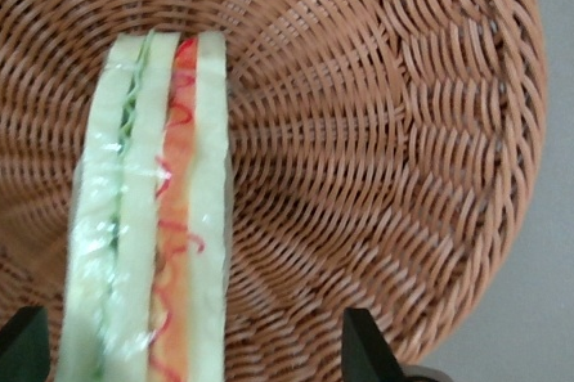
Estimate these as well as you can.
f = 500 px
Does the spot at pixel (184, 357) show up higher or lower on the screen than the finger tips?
lower
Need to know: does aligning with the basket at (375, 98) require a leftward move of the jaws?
no
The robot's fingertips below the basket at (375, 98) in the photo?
yes
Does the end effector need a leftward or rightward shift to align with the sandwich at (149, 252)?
left
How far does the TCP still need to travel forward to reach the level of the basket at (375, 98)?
7.3cm
